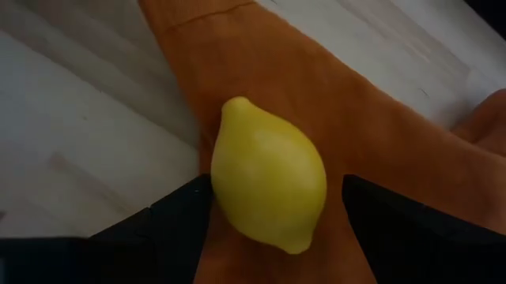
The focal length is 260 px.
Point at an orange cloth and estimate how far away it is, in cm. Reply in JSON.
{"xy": [379, 134], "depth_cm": 11.1}
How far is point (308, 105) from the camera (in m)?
0.112
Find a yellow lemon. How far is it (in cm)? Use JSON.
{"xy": [269, 173], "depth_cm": 8.6}
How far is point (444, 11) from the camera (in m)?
0.169
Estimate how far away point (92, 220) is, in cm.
10.6
